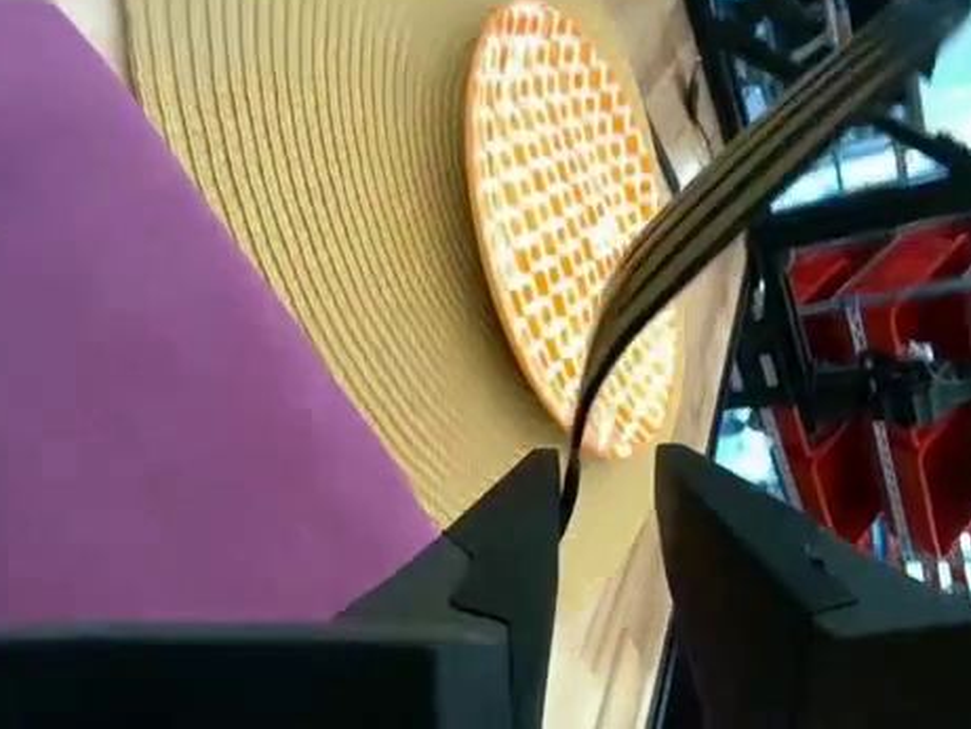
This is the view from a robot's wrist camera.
Query: I need to center on the purple napkin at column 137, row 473. Shift left or right?
[A] left [B] right
Result: [A] left
Query: How far ahead of the fingertips is the purple napkin, measured along the gripper's pointing direction?
[A] 0.01 metres [B] 0.02 metres [C] 0.03 metres
Result: [C] 0.03 metres
